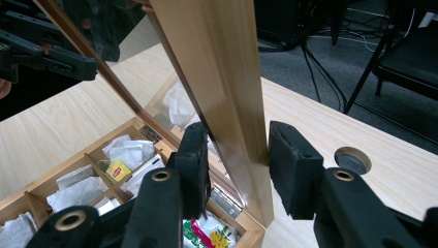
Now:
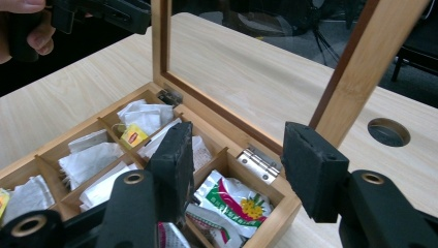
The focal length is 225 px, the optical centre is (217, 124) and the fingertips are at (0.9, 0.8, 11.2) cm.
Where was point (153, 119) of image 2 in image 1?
[135, 154]
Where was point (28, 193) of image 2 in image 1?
[17, 230]
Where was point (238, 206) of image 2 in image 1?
[207, 238]
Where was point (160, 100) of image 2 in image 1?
[143, 136]
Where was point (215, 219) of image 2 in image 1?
out of view
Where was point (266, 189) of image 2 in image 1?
[232, 222]
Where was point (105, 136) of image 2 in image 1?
[91, 171]
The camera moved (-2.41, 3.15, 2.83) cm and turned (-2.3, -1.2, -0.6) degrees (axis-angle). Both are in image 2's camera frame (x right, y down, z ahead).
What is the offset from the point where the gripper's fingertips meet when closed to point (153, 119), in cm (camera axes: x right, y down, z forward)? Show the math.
In image 1: (135, 154)
Lens distortion: small
Corrected for the turn = (135, 154) rotated by (2.3, 1.2, 0.6) degrees = (140, 144)
Parallax in y = 144 − 119 = 25 px
Pixels from centre = 144 − 124 = 20 px
Depth = (focal length × move down − pixels from centre × move ahead) ÷ parallax = (225 × 3.15 − 20 × 2.83) ÷ 25 = (708.75 − 56.6) ÷ 25 = 652.15 ÷ 25 = 26.1 cm
Right of the camera = (x − centre x) × depth ÷ focal length = (153 − 217) × 26.1 ÷ 225 = -7.4 cm
Down from the camera = (y − centre y) × depth ÷ focal length = (119 − 124) × 26.1 ÷ 225 = -0.6 cm
Offset = (right, down, depth) − fingertips = (-7.4, -0.6, 26.1) − (0.9, 0.8, 11.2) = (-8.3, -1.4, 14.9) cm
Between the fingers? no
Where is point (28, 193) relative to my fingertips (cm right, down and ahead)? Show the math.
In image 1: (17, 230)
Lens distortion: small
Corrected for the turn = (17, 230) rotated by (2.3, 1.2, 0.6) degrees = (28, 215)
Parallax in y = 215 − 193 = 22 px
Pixels from centre = 215 − 124 = 91 px
Depth = (focal length × move down − pixels from centre × move ahead) ÷ parallax = (225 × 3.15 − 91 × 2.83) ÷ 22 = (708.75 − 257.53) ÷ 22 = 451.22 ÷ 22 = 20.5 cm
Right of the camera ≈ -17.4 cm
Down from the camera ≈ 6.4 cm
Offset = (right, down, depth) − fingertips = (-17.4, 6.4, 20.5) − (0.9, 0.8, 11.2) = (-18.3, 5.6, 9.3) cm
Between the fingers? no
